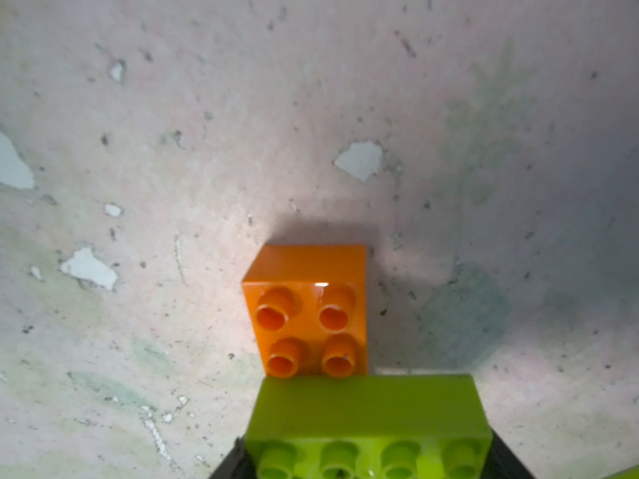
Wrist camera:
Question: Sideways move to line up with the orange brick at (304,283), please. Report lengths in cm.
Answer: Left 1.4 centimetres

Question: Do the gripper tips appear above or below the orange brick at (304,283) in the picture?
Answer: Below

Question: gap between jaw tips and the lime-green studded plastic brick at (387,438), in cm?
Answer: 2.5 centimetres

